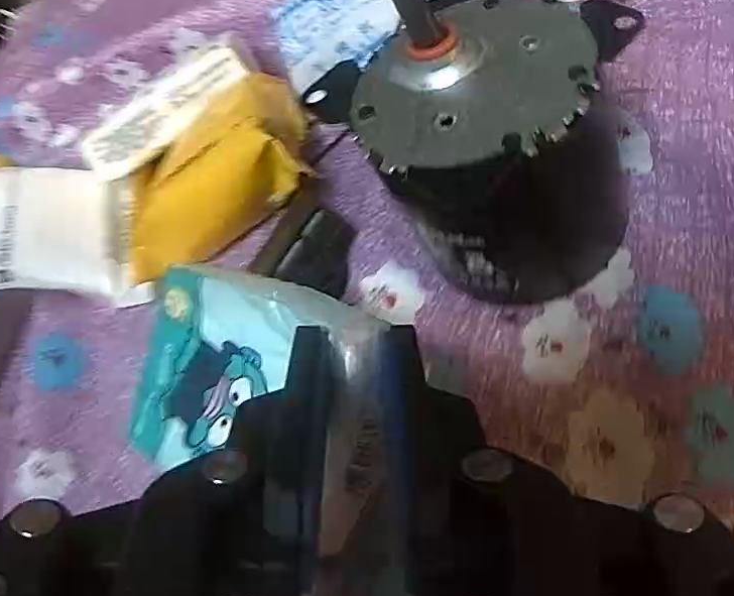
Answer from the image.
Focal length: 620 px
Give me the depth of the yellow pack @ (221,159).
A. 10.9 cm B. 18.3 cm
B. 18.3 cm

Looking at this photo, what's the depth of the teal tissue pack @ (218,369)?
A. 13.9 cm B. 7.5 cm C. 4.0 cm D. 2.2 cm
A. 13.9 cm

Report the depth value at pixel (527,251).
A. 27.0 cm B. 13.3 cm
B. 13.3 cm

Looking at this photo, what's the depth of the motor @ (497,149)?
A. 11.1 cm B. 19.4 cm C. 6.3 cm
A. 11.1 cm

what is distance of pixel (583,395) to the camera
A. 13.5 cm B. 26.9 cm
A. 13.5 cm

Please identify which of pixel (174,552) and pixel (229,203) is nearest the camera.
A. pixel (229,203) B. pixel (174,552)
B. pixel (174,552)

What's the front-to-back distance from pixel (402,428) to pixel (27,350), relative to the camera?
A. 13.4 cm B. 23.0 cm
A. 13.4 cm

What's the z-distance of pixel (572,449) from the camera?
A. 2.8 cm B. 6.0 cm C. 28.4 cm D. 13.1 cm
D. 13.1 cm

